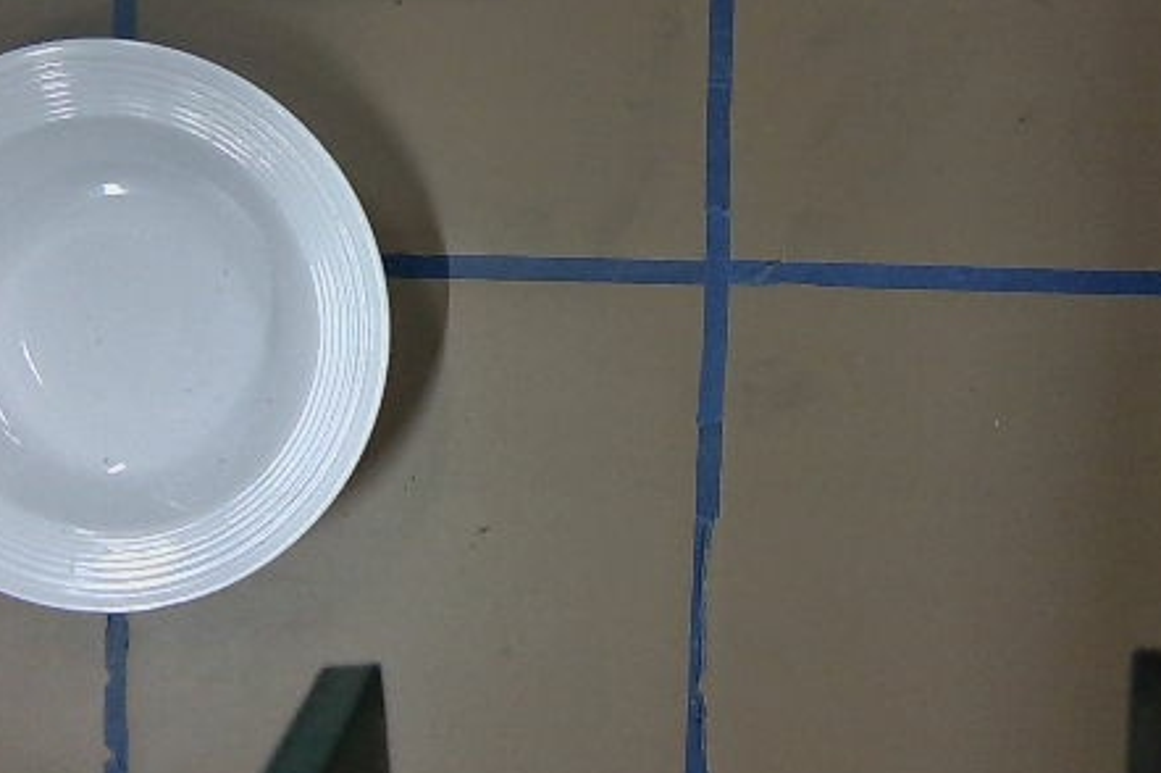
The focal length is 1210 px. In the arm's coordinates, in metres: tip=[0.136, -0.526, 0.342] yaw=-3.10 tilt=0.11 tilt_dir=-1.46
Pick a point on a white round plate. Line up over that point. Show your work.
White round plate: at (109, 324)
Spot straight below the gripper: (699, 397)
Error right in the picture ≈ -0.241 m
Error up in the picture ≈ 0.034 m
Picture right, in the arm's axes = (cos(yaw), sin(yaw)) = (cos(-3.10), sin(-3.10)) = (-0.999, -0.042)
Picture up, in the arm's axes = (-sin(yaw), cos(yaw)) = (0.042, -0.999)
Move = error right * picture right + error up * picture up = -0.241 * (-0.999, -0.042) + 0.034 * (0.042, -0.999) = (0.242, -0.024) m
New position = tip + move = (0.136, -0.526) + (0.242, -0.024) = (0.378, -0.550) m
Length of the move = sqrt(0.242^2 + (-0.024)^2) = 0.243 m
Lined up already (within 0.02 m)? 0.243 >= 0.02, so no
